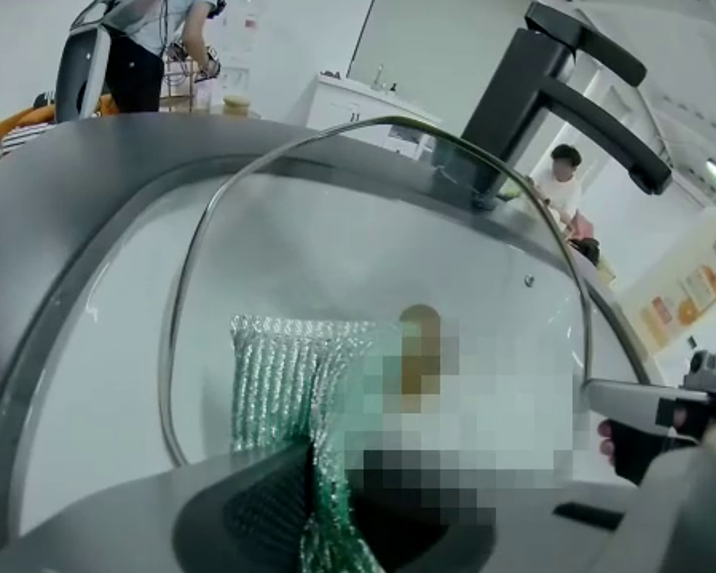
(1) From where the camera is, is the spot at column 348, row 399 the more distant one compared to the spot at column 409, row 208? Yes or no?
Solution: No
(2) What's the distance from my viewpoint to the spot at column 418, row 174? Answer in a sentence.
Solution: As far as I can tell, the spot at column 418, row 174 is 192 mm from the camera.
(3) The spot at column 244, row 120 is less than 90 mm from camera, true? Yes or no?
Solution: No
